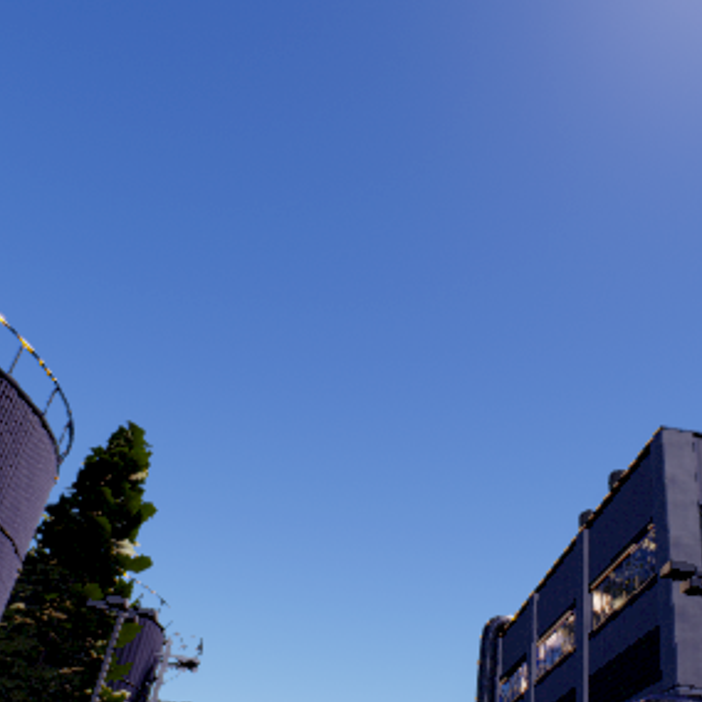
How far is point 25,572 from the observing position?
1197 inches

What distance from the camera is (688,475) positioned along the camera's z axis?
2209cm

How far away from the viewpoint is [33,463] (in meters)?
22.2

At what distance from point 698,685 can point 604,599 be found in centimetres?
783

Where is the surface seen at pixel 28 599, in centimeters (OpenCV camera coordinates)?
(-1299, 1031, 3310)

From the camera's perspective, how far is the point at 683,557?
67.8 ft

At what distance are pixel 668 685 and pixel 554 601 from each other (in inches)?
539

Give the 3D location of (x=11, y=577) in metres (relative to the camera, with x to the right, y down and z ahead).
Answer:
(-9.21, 6.33, 22.35)

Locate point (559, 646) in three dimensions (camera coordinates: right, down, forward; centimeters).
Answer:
(866, 1224, 3119)

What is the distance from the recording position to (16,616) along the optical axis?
93.3 ft

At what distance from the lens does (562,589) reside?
31.8 meters

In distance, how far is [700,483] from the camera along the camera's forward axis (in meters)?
22.2

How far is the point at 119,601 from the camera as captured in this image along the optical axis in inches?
1095

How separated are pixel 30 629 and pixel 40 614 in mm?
1652

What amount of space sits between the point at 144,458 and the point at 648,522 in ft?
68.4

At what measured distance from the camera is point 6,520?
21.0 metres
